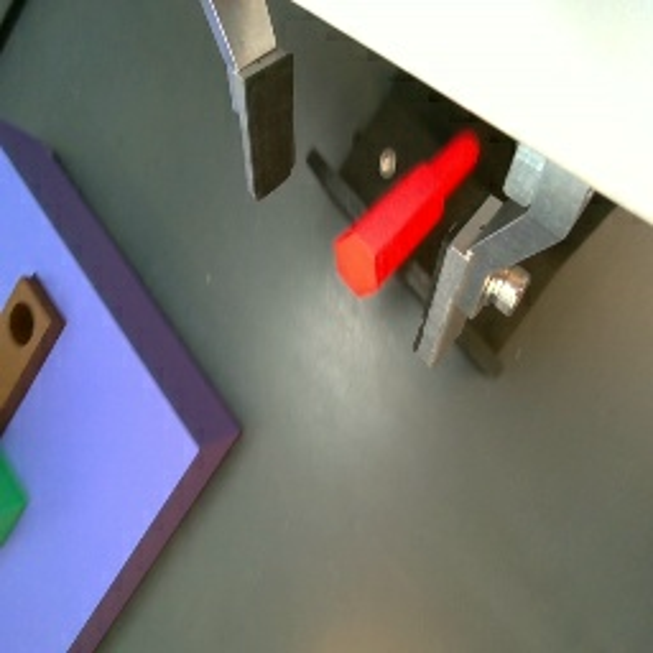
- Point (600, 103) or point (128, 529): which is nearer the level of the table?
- Point (128, 529)
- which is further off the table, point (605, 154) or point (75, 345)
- Point (605, 154)
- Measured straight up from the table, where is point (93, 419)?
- 5.3 cm
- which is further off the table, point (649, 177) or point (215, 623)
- Point (649, 177)
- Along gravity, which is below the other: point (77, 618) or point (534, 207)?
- Point (77, 618)
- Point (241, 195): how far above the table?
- 0.0 cm
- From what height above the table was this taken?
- 23.8 cm
